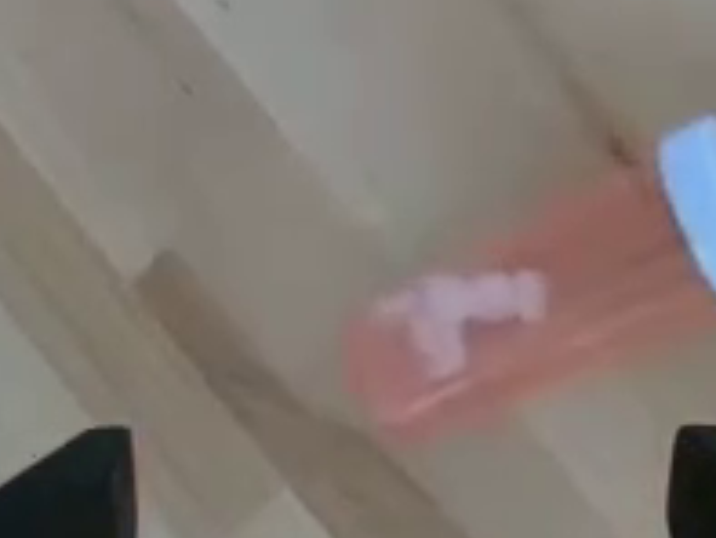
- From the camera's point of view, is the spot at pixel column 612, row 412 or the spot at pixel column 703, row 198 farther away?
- The spot at pixel column 612, row 412
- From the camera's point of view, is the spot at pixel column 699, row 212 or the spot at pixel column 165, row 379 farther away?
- The spot at pixel column 165, row 379
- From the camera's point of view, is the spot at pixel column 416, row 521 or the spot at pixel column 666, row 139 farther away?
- The spot at pixel column 416, row 521
